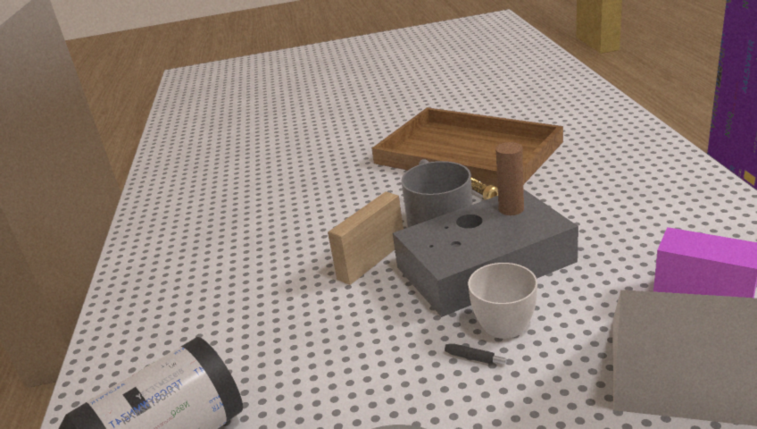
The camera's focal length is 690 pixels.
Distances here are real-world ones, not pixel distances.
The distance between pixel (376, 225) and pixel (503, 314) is 17.6 centimeters.
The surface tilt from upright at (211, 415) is 0 degrees.
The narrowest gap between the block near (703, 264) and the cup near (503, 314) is 10.0 centimeters.
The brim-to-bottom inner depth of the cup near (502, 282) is 4.2 centimeters.
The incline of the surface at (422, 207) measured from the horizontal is 89 degrees.
